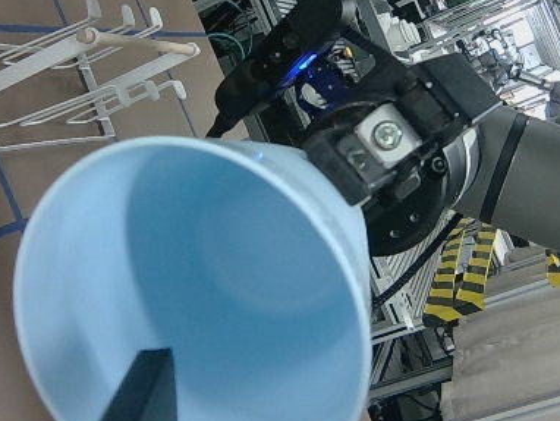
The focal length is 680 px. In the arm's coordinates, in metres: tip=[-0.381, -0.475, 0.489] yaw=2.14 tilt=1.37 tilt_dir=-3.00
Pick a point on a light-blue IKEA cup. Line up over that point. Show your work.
Light-blue IKEA cup: pixel (220, 253)
Spot straight below the gripper: (346, 370)
Error right in the picture ~ -0.003 m
Error up in the picture ~ 0.055 m
Picture right, in the arm's axes = (cos(yaw), sin(yaw)) = (cos(2.14), sin(2.14)) = (-0.539, 0.842)
Picture up, in the arm's axes = (-sin(yaw), cos(yaw)) = (-0.842, -0.539)
Move = error right * picture right + error up * picture up = -0.003 * (-0.539, 0.842) + 0.055 * (-0.842, -0.539) = (-0.045, -0.032) m
Target = tip + move = (-0.381, -0.475) + (-0.045, -0.032) = (-0.426, -0.507) m
Distance to move = sqrt((-0.045)**2 + (-0.032)**2) = 0.055 m
Lined up before the move (within 0.02 m)? 0.055 >= 0.02, so no
